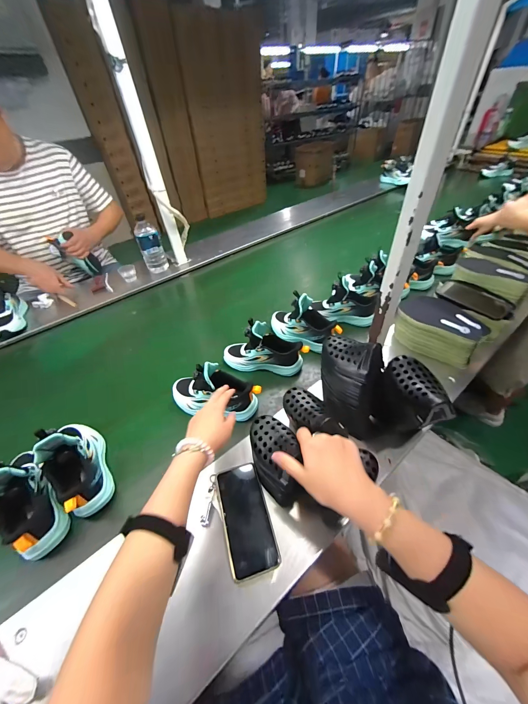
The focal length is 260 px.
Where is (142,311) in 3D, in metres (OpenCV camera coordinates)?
(-0.434, -0.146, 0.943)

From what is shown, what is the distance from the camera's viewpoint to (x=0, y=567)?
1.628 ft

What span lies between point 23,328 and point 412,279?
50.25 inches

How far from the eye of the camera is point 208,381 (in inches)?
21.55

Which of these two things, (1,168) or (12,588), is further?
(1,168)

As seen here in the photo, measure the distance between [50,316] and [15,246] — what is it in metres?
0.34

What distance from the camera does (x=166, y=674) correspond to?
0.35 metres

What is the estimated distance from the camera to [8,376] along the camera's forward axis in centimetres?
87.6

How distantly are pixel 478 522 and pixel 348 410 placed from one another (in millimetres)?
616

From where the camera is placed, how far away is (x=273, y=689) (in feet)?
1.21

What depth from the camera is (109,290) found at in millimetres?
1015

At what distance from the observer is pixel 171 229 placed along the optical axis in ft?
3.38

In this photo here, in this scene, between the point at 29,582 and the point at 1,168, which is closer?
the point at 29,582

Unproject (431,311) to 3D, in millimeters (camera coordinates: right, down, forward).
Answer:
(439, -107, 688)

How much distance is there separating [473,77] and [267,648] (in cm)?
292.0

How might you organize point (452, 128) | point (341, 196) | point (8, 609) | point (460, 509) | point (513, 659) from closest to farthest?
point (513, 659) < point (8, 609) < point (460, 509) < point (341, 196) < point (452, 128)

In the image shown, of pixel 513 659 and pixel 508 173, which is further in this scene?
pixel 508 173

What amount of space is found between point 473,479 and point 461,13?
3.403 feet

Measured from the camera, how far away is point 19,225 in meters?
1.03

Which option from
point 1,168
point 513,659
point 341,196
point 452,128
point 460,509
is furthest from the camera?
point 452,128

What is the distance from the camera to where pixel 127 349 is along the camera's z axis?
842 millimetres

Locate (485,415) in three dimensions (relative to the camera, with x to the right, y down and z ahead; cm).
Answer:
(106.4, 30.5, 126.5)

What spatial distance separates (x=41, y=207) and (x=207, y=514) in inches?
52.45
